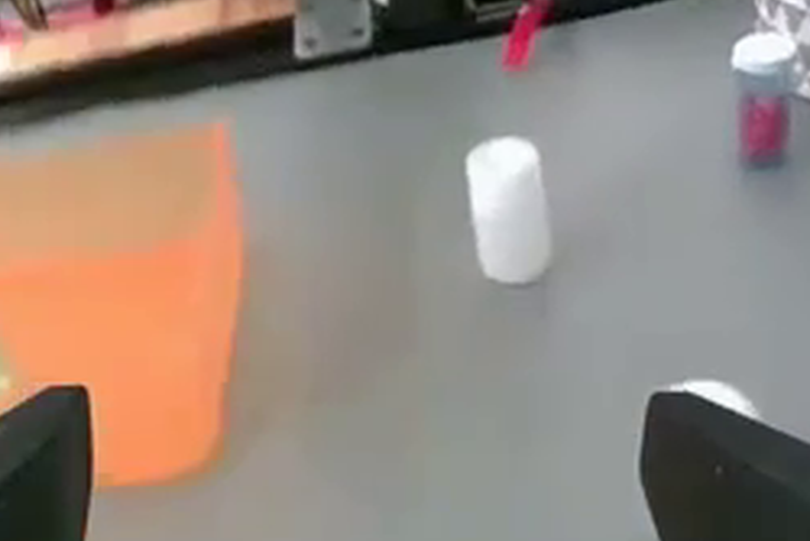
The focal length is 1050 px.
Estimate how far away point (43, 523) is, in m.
0.089
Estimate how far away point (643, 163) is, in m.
0.521
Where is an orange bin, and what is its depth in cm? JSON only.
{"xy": [85, 234], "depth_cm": 56.6}
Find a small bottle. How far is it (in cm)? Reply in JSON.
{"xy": [763, 59], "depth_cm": 46.6}
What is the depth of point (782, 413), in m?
0.389
